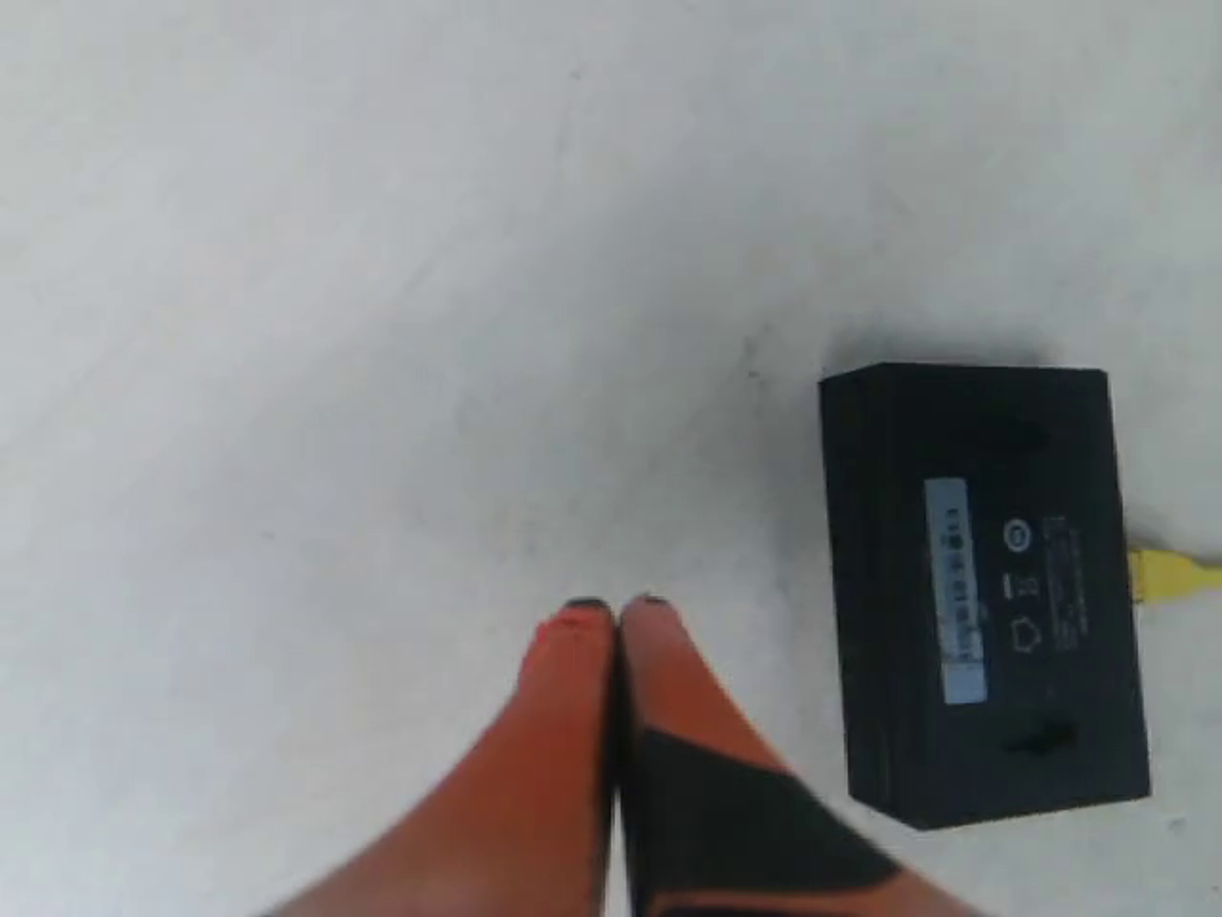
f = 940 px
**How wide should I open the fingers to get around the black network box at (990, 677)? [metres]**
Roughly 0.056 metres

